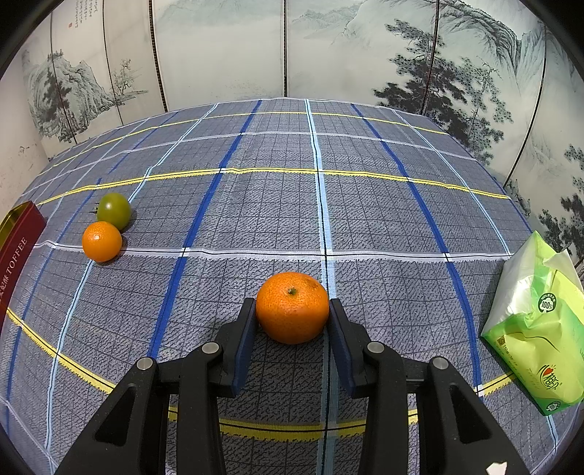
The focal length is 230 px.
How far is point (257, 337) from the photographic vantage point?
0.382ft

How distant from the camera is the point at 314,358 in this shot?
0.357ft

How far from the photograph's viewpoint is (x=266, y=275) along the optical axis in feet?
0.468

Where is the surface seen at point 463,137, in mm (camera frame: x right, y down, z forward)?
(636, -408, 564)

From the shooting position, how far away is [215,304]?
0.129 metres

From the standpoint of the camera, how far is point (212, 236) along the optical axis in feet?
0.539

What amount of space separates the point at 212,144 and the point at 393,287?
27.8 cm

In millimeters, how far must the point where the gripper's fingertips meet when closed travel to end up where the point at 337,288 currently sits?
32

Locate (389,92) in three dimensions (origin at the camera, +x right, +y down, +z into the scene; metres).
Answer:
(0.335, -0.526, 0.566)

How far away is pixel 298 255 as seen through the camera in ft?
0.501

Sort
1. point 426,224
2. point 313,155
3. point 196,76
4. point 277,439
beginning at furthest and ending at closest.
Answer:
point 196,76 > point 313,155 > point 426,224 > point 277,439

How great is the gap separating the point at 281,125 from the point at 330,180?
0.554 feet

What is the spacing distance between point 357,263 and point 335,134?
0.225 metres

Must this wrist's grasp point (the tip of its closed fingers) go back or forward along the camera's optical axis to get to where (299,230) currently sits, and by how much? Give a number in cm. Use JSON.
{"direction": "forward", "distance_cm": 3.8}

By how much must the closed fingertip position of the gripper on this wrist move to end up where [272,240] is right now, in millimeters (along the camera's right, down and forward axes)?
(-14, -42, 32)

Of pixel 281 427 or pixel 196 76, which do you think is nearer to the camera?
pixel 281 427

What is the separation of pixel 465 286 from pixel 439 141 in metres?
0.329

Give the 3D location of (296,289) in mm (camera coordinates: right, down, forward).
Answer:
(3, 20, 105)

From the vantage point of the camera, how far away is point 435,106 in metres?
0.533

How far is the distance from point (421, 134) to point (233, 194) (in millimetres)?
366

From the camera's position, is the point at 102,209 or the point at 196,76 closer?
the point at 102,209

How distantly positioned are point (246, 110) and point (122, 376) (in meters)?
0.454

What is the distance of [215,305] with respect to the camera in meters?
0.128

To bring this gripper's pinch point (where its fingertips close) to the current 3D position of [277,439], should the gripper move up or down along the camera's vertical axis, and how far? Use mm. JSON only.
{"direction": "down", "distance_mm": 57}

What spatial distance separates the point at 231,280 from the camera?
0.459ft

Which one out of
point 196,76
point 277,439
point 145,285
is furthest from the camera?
point 196,76

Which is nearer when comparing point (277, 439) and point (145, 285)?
point (277, 439)
